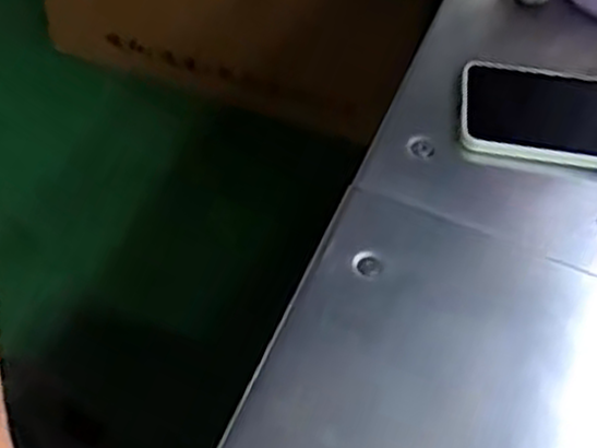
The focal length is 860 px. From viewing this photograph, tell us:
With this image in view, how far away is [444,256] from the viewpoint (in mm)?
514

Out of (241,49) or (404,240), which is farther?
(241,49)

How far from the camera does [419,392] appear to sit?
0.449 metres

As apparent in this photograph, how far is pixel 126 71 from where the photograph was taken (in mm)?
1662

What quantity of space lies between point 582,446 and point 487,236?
138 mm

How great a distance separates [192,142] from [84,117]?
209 millimetres

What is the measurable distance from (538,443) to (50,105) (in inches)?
55.24

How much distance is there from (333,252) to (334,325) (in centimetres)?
5.3

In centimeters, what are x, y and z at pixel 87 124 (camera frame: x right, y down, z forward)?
(-39.4, -18.7, 160.7)

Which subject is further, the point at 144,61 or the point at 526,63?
the point at 144,61

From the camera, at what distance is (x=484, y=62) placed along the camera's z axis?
610 mm

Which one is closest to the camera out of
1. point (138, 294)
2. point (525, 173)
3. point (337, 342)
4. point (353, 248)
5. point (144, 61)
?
point (337, 342)

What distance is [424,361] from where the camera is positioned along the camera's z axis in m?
0.460

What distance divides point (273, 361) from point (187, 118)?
1247 mm

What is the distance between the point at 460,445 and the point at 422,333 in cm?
6.5

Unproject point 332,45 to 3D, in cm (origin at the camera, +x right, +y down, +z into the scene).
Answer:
(5.5, -29.1, 142.9)

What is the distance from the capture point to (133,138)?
1.646m

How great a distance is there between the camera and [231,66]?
5.057 feet

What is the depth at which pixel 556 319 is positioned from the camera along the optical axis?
0.492 m

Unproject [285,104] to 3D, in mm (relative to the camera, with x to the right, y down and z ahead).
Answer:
(-24, -212, 1544)

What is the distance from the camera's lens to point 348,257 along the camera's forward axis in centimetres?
50.3

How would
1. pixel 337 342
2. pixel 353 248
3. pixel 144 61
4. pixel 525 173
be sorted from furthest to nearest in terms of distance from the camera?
pixel 144 61 > pixel 525 173 > pixel 353 248 > pixel 337 342
